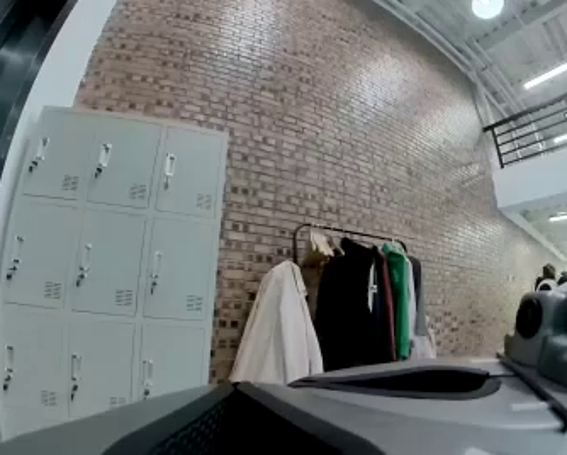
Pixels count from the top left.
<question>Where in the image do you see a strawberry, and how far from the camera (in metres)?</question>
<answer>not in the image</answer>
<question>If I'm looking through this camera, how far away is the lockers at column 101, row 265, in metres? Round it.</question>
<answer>roughly 0.82 meters</answer>
